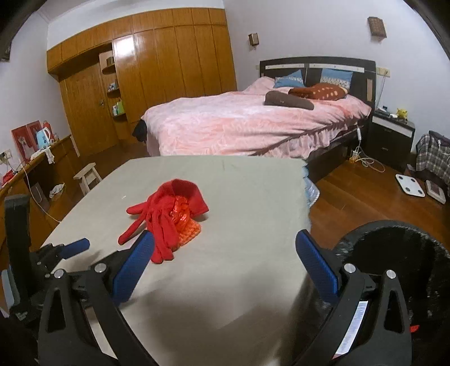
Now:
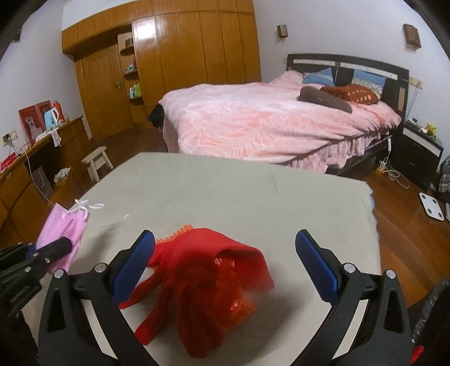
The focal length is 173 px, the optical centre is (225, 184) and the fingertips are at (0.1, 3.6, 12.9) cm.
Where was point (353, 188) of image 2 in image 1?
[287, 164]
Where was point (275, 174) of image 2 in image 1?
[225, 161]
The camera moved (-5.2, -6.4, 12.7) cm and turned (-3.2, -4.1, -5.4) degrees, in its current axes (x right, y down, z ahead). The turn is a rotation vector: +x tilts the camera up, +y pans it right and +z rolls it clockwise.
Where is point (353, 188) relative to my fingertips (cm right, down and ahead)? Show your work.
Match in image 1: (287, 164)
Lens distortion: too large to triangulate
Estimated depth ≈ 24.8 cm
Right of the camera ≈ 22.9 cm
Down from the camera ≈ 0.7 cm
Offset = (right, down, depth) − fingertips = (22.9, 0.7, 24.8) − (0.1, 3.6, 12.9) = (22.8, -2.9, 11.9) cm
Between the fingers? no
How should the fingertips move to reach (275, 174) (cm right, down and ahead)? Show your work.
Match in image 1: (225, 161)
Lens distortion: small
Corrected for the turn = (225, 161) rotated by (3.2, 4.1, 5.4) degrees = (240, 152)
Disparity in x = 240 − 275 = -35 px
Pixels from centre = 240 − 225 = 15 px
Depth = (focal length × move right − pixels from centre × move ahead) ÷ disparity = (173 × (-5.2) − 15 × 12.7) ÷ (-35) = (-899.6 − 190.5) ÷ (-35) = -1090.1 ÷ (-35) = 31.1 cm
Right of the camera ≈ 9.2 cm
Down from the camera ≈ -1.9 cm
Offset = (right, down, depth) − fingertips = (9.2, -1.9, 31.1) − (0.1, 3.6, 12.9) = (9.1, -5.5, 18.2) cm
Between the fingers? no
